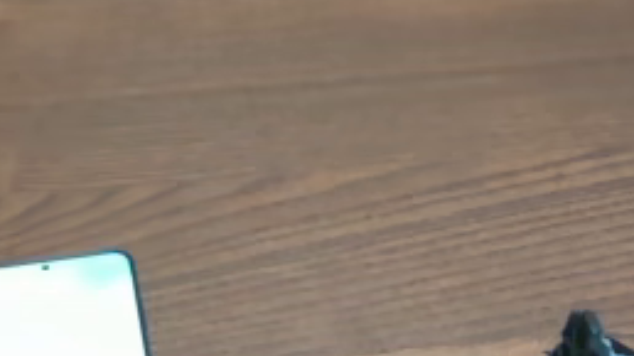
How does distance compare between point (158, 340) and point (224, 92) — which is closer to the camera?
point (158, 340)

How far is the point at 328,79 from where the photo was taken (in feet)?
1.653

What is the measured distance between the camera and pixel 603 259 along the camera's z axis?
1.277 ft

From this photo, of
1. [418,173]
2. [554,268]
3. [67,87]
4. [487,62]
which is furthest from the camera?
[487,62]

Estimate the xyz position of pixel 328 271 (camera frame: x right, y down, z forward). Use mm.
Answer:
(3, 40, 367)

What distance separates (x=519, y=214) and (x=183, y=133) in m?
0.179

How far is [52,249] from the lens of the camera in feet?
1.185

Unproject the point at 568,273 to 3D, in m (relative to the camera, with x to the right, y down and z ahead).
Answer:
(0.107, 0.040, 0.380)

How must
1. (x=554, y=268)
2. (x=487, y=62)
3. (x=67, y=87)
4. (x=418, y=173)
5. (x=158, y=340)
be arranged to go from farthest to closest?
(x=487, y=62) > (x=67, y=87) > (x=418, y=173) > (x=554, y=268) > (x=158, y=340)

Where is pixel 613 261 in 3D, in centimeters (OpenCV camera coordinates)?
(12.9, 3.5, 38.8)

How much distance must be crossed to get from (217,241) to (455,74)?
0.715 feet

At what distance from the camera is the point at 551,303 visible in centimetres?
36.3

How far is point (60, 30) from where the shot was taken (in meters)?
0.539

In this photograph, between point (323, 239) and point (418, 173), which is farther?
point (418, 173)

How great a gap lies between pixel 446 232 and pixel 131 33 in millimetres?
269

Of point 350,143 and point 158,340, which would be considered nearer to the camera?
point 158,340

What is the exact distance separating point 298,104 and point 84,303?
0.200 m

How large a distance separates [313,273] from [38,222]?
5.24 inches

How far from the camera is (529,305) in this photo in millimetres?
362

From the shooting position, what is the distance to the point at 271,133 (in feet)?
1.478

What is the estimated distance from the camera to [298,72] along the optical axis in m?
0.510

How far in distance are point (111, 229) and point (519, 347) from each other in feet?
0.602

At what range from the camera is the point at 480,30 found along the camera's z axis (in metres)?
0.575
